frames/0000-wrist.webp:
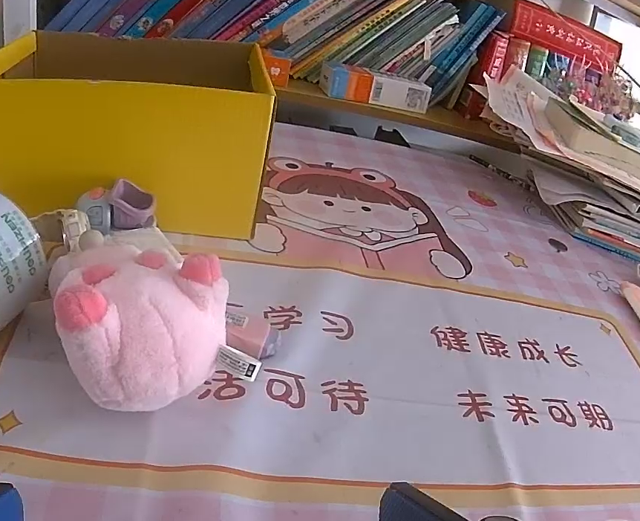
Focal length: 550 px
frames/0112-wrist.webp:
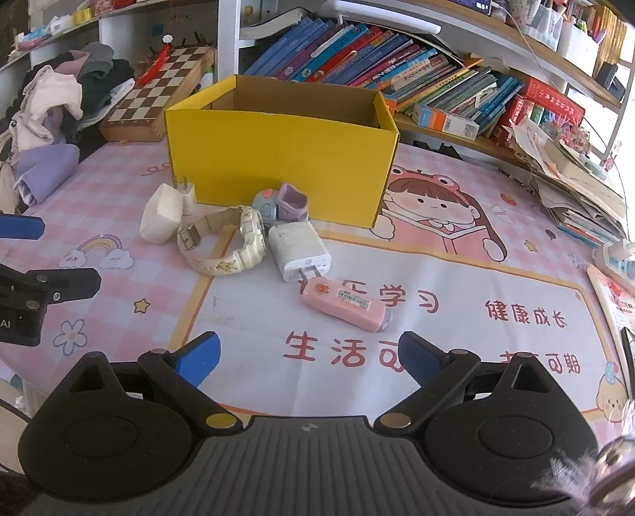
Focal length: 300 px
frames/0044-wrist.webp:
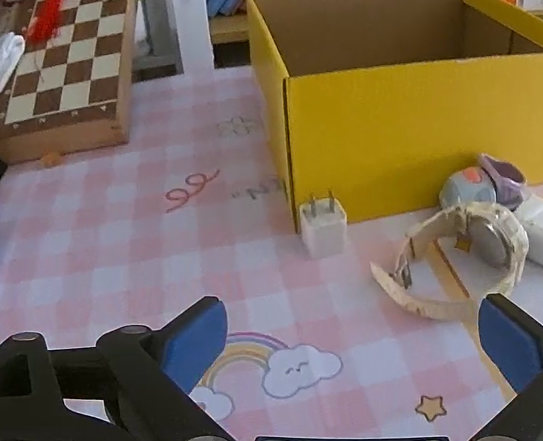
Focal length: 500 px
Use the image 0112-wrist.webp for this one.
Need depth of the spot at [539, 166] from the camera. 15 inches
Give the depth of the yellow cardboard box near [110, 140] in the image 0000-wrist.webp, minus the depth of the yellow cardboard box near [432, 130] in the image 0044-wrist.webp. 2 inches
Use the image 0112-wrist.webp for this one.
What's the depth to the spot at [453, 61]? 19 inches
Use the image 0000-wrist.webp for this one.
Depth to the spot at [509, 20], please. 31 inches
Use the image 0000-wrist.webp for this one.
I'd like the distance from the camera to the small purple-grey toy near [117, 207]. 14 inches
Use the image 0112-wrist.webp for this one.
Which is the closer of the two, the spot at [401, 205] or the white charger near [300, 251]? the white charger near [300, 251]
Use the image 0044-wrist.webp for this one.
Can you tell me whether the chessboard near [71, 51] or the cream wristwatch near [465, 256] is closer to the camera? the cream wristwatch
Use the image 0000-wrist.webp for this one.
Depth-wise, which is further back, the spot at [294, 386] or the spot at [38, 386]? the spot at [294, 386]
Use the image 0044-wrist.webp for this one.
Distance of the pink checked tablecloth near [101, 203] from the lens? 16 inches
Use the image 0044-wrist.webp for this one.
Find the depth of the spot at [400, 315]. 11 inches
